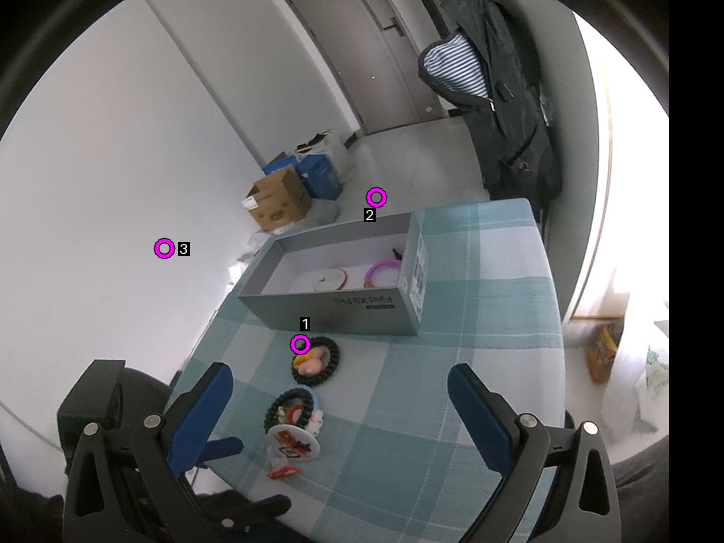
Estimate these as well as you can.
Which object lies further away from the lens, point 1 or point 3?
point 3

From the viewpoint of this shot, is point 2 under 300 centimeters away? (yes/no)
yes

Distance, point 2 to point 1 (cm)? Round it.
118 centimeters

